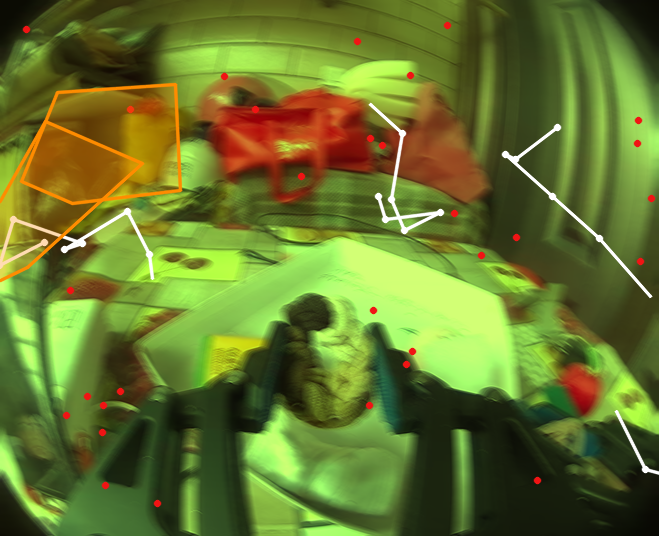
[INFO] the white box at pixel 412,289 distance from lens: 32.5 cm.
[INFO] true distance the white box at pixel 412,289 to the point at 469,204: 45.2 cm.
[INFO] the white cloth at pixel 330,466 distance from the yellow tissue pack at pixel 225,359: 9.6 cm.
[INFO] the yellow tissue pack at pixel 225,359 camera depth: 15.3 cm.
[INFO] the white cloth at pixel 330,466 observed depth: 9.7 cm.
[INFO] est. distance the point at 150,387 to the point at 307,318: 15.3 cm.
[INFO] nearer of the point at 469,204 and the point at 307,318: The point at 307,318.
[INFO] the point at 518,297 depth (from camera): 34.4 cm.
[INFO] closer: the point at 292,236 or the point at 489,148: The point at 292,236.
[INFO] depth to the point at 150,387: 14.7 cm.
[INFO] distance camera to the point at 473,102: 65.1 cm.
